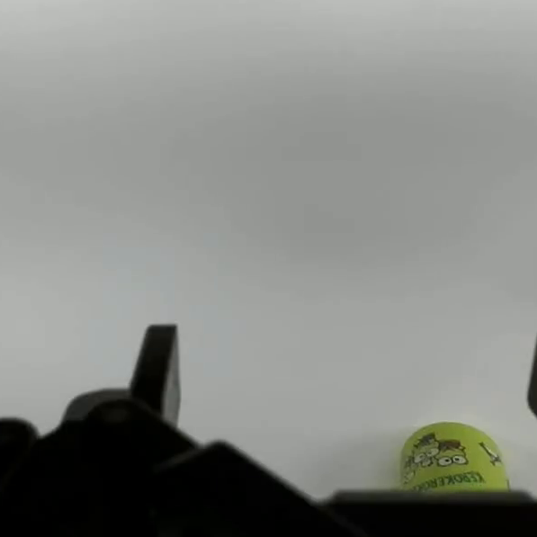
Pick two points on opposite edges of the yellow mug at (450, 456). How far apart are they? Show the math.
Actual span ≈ 7.6 cm
Edge pixels: (400, 456), (500, 456)
Span in pixels = 500 − 400 = 100 px
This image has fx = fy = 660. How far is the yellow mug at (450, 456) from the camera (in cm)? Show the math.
Distance = focal length × actual span / span in pixels = 660 × 7.6 / 100 = 50.2 cm
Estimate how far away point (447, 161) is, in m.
0.473
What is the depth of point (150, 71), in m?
0.501
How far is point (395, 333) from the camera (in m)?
0.530
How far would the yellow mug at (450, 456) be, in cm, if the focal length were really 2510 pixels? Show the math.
Distance = focal length × actual span / span in pixels = 2510 × 7.6 / 100 = 190.8 cm
